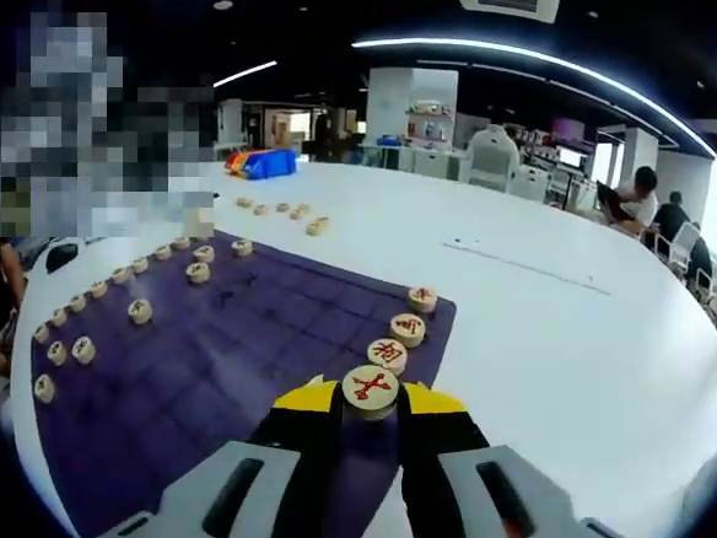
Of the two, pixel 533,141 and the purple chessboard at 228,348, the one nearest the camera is the purple chessboard at 228,348.
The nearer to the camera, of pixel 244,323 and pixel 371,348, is pixel 371,348.
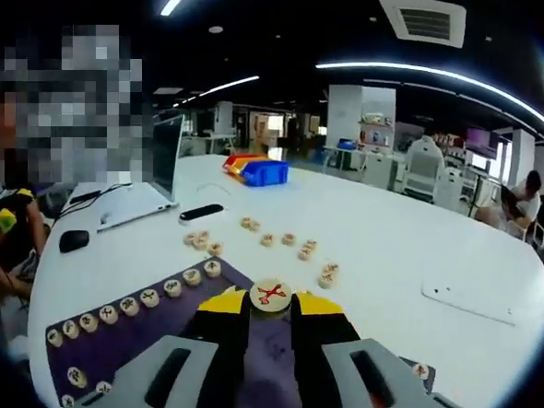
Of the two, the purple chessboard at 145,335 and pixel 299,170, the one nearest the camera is the purple chessboard at 145,335.
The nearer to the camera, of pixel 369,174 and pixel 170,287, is pixel 170,287.
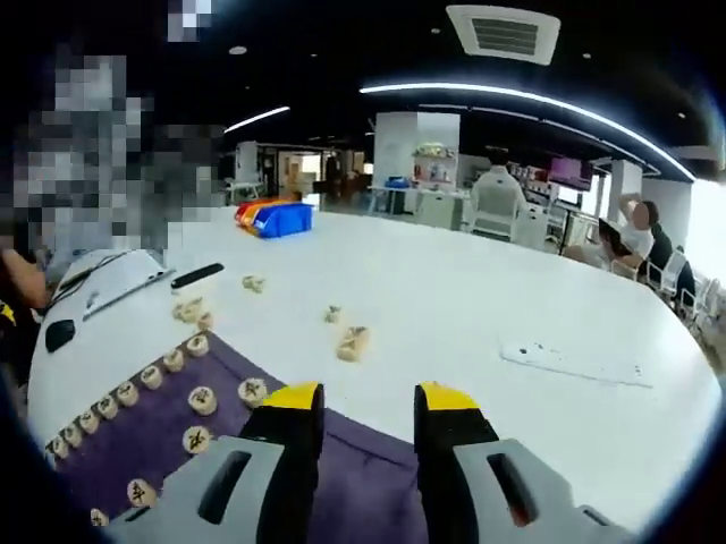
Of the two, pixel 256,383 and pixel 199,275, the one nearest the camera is pixel 256,383.
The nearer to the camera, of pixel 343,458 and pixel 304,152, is pixel 343,458.
